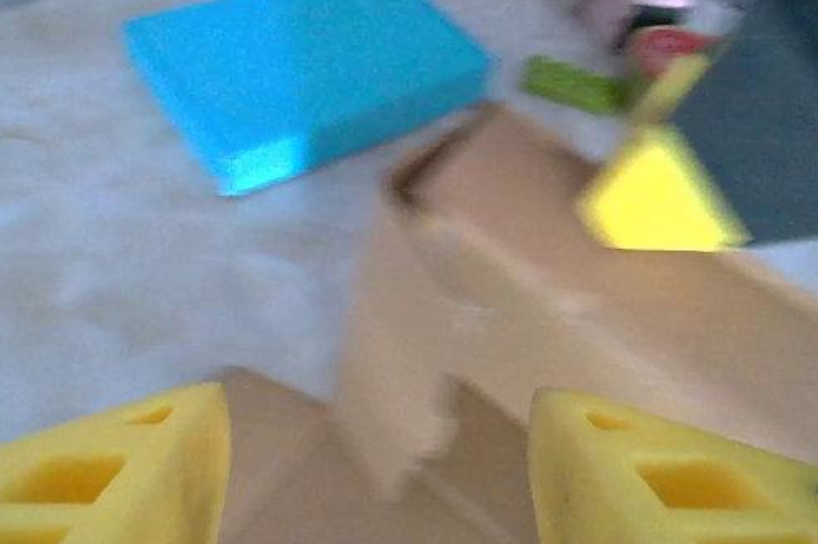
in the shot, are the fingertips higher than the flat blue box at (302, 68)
no
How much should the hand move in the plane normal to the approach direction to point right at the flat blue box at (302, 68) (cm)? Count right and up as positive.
-4.5, -3.8
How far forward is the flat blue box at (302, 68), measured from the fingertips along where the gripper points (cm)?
30.7
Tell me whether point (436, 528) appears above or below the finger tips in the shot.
below
